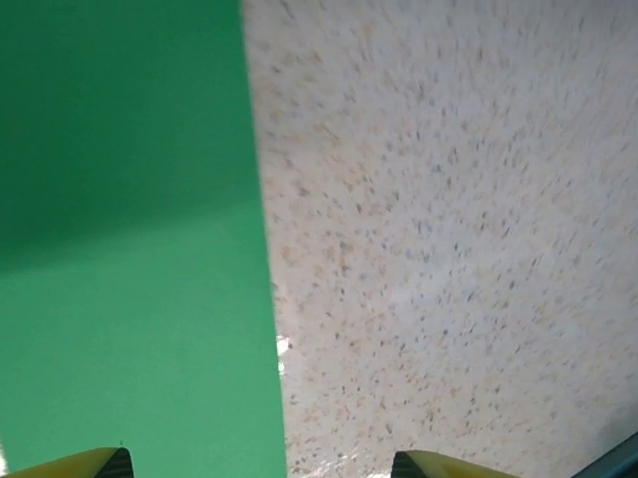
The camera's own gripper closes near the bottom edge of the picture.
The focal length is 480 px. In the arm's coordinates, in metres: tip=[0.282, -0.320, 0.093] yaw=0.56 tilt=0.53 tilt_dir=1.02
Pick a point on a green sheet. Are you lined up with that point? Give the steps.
Green sheet: at (79, 130)
Spot straight below the gripper: (150, 343)
Error right in the picture ≈ -0.017 m
Error up in the picture ≈ 0.069 m
Picture right, in the arm's axes = (cos(yaw), sin(yaw)) = (cos(0.56), sin(0.56)) = (0.847, 0.531)
Picture up, in the arm's axes = (-sin(yaw), cos(yaw)) = (-0.531, 0.847)
Move = error right · picture right + error up · picture up = -0.017 · (0.847, 0.531) + 0.069 · (-0.531, 0.847) = (-0.051, 0.049) m
Target = tip + move = (0.282, -0.320) + (-0.051, 0.049) = (0.231, -0.271) m
Length of the move = √((-0.051)² + 0.049²) = 0.071 m
Lined up (within 0.02 m)? 0.071 ≥ 0.02, so no
